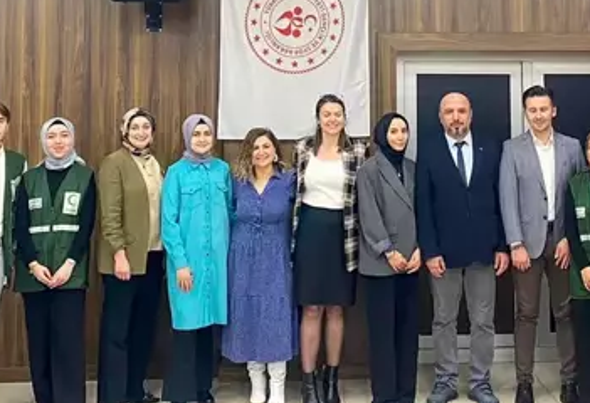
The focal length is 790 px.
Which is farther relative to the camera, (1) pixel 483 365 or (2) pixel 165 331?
(2) pixel 165 331

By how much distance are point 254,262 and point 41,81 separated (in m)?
1.91

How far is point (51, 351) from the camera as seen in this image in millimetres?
4230

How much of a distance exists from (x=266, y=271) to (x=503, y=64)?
2.11 m

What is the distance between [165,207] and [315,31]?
58.6 inches

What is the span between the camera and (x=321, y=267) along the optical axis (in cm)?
420

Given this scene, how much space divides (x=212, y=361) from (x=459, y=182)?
172 cm

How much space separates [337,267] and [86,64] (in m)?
2.12

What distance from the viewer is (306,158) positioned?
4.29 m

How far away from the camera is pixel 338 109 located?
4235 mm

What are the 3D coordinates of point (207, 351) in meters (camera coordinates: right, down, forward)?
(-0.47, 0.82, 4.46)

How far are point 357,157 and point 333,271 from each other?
0.63 m

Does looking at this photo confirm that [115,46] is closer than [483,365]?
No

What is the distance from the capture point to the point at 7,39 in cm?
510

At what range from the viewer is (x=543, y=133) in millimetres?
4146

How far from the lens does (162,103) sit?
5004 mm

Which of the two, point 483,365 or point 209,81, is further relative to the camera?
point 209,81

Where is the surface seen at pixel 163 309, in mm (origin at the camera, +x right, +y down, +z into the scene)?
(-791, 657, 5017)

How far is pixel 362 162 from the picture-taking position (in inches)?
169

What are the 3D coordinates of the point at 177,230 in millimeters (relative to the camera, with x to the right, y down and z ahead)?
(-606, 148, 4232)

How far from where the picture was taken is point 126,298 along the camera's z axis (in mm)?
4320
